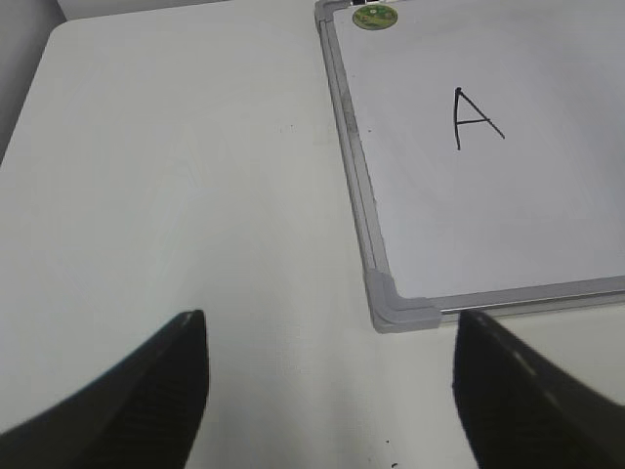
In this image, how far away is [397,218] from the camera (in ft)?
1.354

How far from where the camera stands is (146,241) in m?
0.416

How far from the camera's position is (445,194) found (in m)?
0.426

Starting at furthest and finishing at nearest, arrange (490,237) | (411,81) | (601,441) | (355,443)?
1. (411,81)
2. (490,237)
3. (355,443)
4. (601,441)

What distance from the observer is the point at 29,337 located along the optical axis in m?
0.367

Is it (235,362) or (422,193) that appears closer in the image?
(235,362)

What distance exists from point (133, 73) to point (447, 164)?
1.224 ft

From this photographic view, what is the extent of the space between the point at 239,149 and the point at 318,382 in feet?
0.802

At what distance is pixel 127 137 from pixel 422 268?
12.80 inches

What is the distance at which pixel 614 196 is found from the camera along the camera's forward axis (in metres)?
0.415

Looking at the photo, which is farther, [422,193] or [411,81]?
[411,81]

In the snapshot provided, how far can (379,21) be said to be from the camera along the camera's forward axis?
1.948 ft

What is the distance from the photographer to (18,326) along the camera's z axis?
0.372m

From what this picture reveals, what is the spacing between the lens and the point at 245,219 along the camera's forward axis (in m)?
0.426

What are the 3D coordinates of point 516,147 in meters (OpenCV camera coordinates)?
(0.192, -0.067, 0.456)

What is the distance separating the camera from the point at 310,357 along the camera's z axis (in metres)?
0.347

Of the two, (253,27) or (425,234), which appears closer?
(425,234)

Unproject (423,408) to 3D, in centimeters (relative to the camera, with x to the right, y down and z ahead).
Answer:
(7.4, 12.7, 32.2)

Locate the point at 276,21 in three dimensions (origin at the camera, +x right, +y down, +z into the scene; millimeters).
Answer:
(-45, -252, 615)

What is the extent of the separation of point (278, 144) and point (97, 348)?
0.245m

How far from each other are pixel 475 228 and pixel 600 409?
1.116ft

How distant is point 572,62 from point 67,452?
1.956 ft

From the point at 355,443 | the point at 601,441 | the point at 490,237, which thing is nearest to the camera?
the point at 601,441
